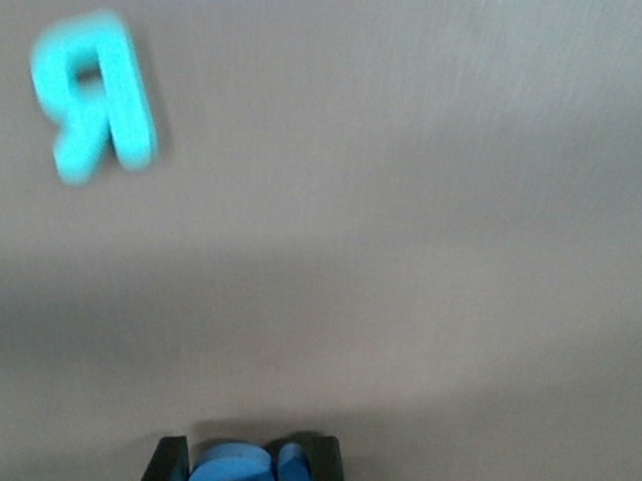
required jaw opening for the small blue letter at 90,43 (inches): 1
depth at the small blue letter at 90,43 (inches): 6
